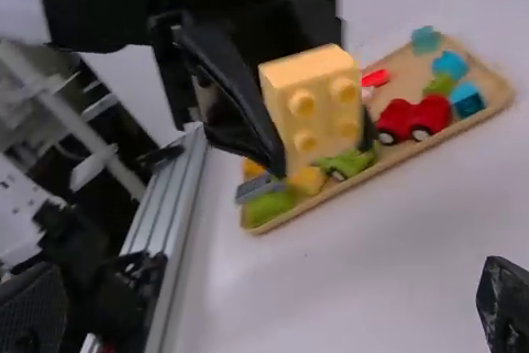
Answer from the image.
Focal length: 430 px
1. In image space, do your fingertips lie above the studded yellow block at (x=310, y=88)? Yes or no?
no
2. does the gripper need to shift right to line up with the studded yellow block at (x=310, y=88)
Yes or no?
yes
